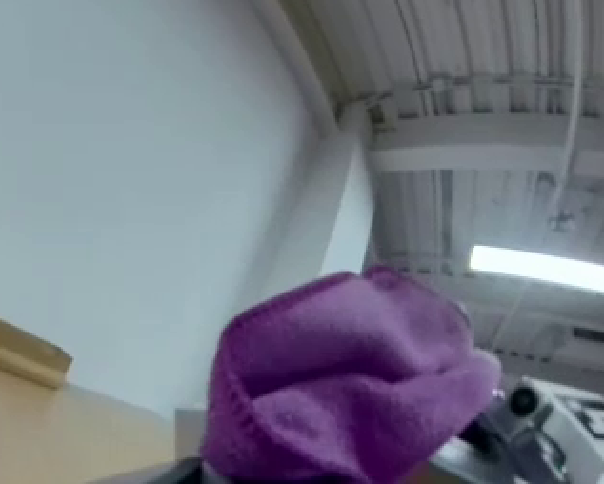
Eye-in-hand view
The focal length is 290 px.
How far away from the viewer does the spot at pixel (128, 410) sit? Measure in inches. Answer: Looks like 22.6 in.
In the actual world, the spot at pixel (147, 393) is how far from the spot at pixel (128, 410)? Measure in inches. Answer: The distance is about 6.8 in.
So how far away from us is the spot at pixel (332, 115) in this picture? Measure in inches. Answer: Maybe 69.7 in.
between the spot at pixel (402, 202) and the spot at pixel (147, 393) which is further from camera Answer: The spot at pixel (402, 202) sits farther back.
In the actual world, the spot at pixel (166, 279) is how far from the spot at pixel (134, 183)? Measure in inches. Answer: 12.5 in or so.
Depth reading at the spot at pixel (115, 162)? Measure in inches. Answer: I'd say 28.1 in.
